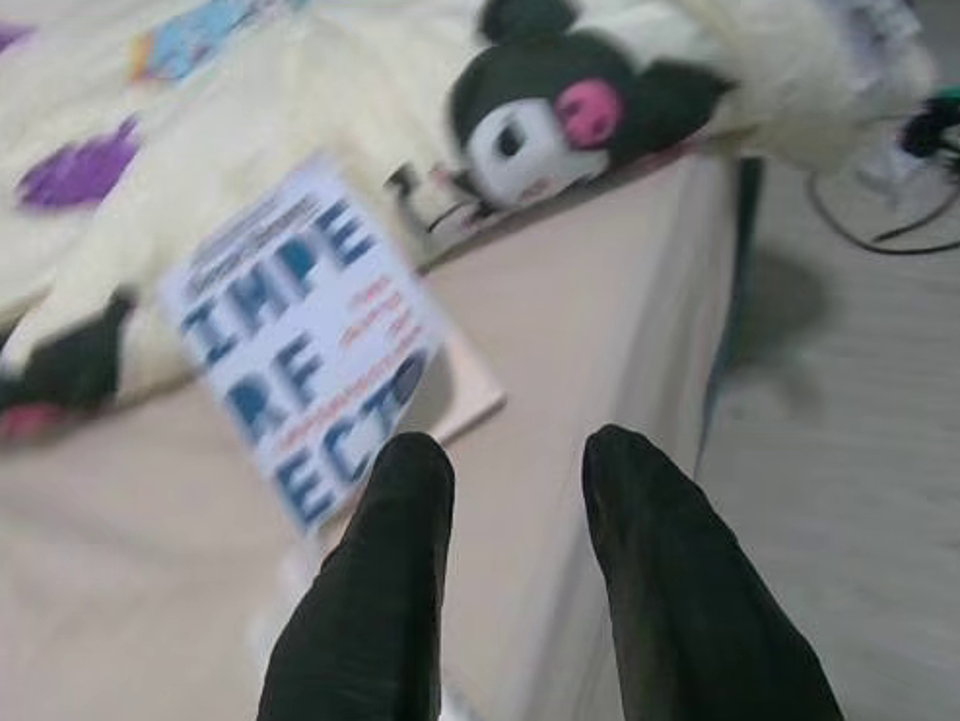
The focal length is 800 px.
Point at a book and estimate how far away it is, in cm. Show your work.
Position in the image: (309, 337)
Edges: (223, 406), (413, 274)
Size in the image = sqrt((413 - 223)**2 + (406 - 274)**2) = 231 px
Real size ~ 14.5 cm
Depth = focal length * real size / size in the image = 800 * 14.5 / 231 = 50.2 cm
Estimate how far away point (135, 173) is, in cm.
56.9
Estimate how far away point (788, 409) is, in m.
0.92
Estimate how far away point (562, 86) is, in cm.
50.3
